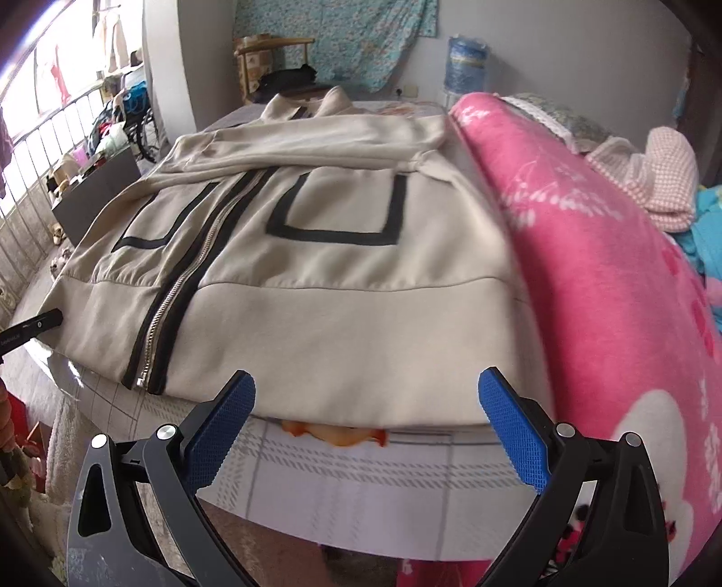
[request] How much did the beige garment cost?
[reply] Can't tell from the photo
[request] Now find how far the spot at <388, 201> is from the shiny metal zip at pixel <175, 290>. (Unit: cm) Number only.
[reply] 20.5
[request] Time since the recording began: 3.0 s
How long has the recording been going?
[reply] 3.0 s
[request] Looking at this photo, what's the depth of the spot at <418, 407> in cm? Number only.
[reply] 13.2
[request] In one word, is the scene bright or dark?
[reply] Bright
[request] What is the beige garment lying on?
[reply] It is spread out on a surface covered with a pale, checked cloth, which looks like a bed.
